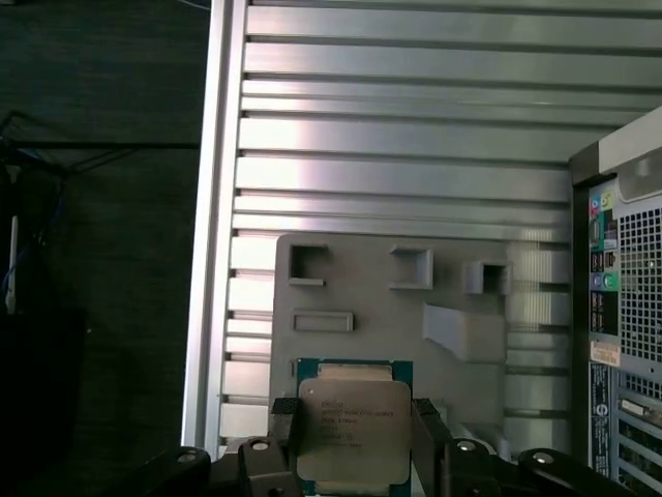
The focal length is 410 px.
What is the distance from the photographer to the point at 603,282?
35.3 cm

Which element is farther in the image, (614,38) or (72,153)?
(72,153)

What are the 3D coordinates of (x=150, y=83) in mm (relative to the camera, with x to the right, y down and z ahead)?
(-569, -540, 1299)

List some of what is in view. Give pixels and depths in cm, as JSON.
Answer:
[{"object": "slatted aluminium worktop", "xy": [414, 103], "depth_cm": 40.7}, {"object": "cpu", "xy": [352, 418], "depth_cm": 15.2}]

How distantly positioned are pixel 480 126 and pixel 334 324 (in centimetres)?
24.0

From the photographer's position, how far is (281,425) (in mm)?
132

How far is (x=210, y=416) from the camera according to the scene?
38.9 cm

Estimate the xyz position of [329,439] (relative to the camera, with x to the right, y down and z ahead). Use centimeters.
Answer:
(0.0, 6.9, 15.2)

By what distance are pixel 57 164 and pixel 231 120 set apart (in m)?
0.994

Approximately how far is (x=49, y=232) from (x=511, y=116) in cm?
135.2

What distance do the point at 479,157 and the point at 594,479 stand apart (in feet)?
1.146

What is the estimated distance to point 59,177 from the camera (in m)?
1.142

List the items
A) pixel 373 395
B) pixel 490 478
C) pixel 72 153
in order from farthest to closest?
pixel 72 153, pixel 373 395, pixel 490 478

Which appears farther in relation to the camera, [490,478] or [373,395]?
[373,395]

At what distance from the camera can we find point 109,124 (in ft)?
4.245

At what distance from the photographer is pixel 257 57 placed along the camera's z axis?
41.5cm

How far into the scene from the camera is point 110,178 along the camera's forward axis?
1266 mm

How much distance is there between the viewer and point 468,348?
0.805ft
